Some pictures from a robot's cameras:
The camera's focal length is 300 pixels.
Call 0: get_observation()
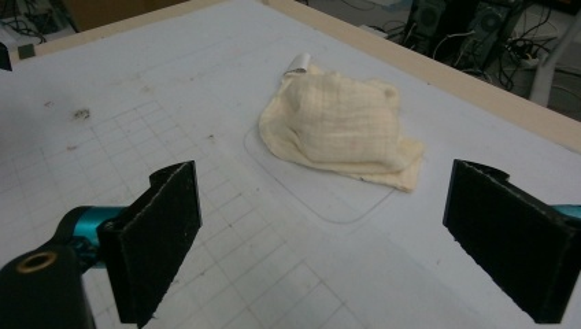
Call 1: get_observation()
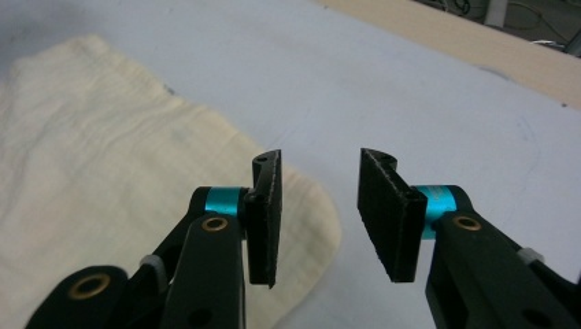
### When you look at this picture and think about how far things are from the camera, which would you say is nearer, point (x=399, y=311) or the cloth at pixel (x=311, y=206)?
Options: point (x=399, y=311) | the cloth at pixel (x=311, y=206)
point (x=399, y=311)

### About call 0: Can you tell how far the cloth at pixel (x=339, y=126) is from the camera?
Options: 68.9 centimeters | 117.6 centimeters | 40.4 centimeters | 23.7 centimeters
23.7 centimeters

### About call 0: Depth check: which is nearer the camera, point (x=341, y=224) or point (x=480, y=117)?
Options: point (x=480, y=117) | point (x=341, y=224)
point (x=341, y=224)

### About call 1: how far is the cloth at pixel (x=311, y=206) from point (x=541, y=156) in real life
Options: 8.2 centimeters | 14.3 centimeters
14.3 centimeters

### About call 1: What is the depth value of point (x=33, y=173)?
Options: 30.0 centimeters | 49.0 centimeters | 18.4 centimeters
18.4 centimeters

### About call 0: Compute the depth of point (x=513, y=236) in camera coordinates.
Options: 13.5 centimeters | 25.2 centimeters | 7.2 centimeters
7.2 centimeters

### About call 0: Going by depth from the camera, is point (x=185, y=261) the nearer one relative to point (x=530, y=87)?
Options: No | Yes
Yes

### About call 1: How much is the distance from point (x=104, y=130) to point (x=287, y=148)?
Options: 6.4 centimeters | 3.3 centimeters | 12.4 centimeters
12.4 centimeters

